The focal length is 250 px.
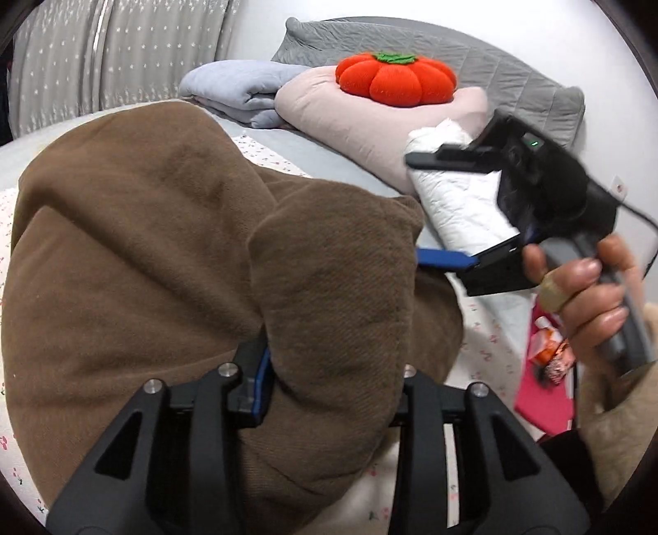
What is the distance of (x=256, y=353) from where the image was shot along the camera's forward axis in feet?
0.289

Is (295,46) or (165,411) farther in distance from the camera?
(295,46)

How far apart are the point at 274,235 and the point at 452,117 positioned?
60.9cm

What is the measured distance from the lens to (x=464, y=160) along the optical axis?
0.465 feet

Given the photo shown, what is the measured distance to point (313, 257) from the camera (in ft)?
0.240

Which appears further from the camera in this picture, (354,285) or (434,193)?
(434,193)

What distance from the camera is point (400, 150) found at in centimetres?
48.7

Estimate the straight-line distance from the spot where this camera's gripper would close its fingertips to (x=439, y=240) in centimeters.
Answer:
34.1

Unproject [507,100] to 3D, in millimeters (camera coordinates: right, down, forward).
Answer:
(686, -584, 579)

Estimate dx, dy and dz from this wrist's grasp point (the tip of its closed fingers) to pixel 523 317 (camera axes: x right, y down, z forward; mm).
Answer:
(273, 40, 119)

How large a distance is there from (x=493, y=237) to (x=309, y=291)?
355 mm

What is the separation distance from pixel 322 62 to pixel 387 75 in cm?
80.8

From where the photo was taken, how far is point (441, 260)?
0.211 meters

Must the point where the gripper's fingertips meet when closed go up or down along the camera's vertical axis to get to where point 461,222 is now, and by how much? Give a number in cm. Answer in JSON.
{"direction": "up", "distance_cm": 9.3}

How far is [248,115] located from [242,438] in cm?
83.9

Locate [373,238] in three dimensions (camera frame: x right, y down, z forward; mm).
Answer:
(16, -7, 74)

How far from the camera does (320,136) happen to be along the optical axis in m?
0.642

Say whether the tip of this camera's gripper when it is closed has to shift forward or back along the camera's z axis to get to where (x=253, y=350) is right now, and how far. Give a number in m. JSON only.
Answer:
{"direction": "back", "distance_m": 0.041}

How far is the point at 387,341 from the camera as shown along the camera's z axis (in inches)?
2.76

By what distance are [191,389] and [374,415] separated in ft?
0.197

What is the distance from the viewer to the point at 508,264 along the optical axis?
16.6 cm

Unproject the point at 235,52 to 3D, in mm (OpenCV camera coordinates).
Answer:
(-744, -1867, 1587)

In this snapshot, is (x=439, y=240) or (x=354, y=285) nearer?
(x=354, y=285)

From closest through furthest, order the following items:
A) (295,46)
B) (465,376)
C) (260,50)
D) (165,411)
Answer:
1. (165,411)
2. (465,376)
3. (295,46)
4. (260,50)

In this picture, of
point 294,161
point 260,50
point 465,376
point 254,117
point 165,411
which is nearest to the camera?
point 165,411

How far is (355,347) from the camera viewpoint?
2.74 inches

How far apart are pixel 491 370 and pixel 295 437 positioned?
0.209 meters
